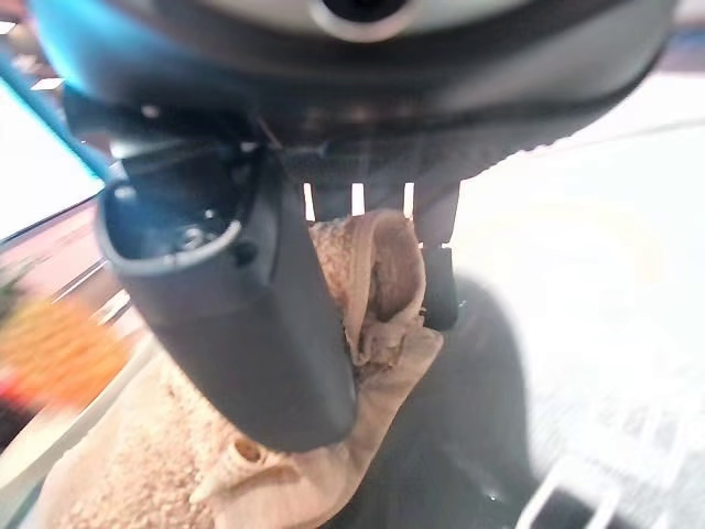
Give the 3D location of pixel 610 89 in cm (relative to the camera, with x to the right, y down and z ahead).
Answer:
(3.9, -2.8, 4.9)

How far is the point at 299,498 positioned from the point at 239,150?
87mm

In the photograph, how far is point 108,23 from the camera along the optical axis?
0.129ft

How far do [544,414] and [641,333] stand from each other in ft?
0.12

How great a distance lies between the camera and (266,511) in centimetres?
8.8

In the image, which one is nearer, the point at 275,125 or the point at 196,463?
the point at 275,125

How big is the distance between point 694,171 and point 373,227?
0.411 feet

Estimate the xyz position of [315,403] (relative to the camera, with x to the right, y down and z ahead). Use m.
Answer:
(-0.009, 0.030, 0.078)

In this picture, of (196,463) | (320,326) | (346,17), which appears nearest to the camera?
(346,17)

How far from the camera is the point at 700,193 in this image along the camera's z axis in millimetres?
111

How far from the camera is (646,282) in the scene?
102 mm

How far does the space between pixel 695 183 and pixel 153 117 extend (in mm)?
164

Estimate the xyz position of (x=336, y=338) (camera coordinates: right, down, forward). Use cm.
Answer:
(-0.4, 1.5, 7.9)

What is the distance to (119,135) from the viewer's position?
5.2 centimetres

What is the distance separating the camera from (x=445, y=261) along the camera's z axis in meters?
0.10

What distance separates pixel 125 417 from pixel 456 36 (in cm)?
13.2

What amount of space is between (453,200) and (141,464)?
0.12 meters

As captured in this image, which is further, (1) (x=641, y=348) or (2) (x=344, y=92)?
(1) (x=641, y=348)

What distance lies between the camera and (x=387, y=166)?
0.06m

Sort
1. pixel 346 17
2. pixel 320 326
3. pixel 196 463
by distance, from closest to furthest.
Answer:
pixel 346 17 < pixel 320 326 < pixel 196 463

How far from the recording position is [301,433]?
0.08 m

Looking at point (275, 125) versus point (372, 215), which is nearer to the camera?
point (275, 125)

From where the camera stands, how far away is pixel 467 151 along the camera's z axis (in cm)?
6.0
